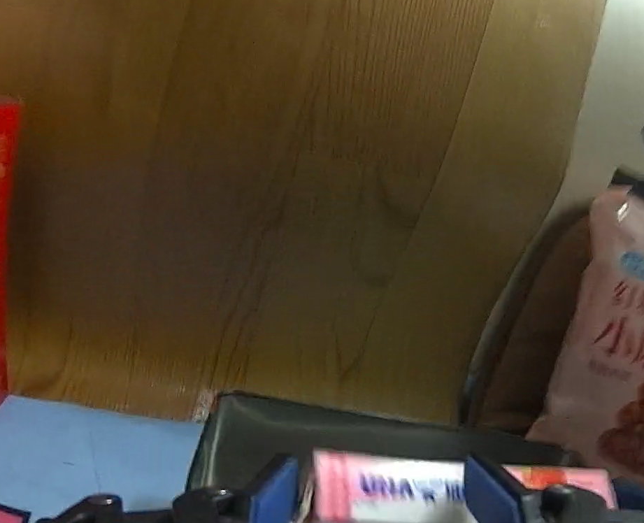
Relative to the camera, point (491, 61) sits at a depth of 0.307 m.
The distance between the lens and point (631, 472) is 0.338 m.
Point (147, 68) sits 0.290 m from the camera.
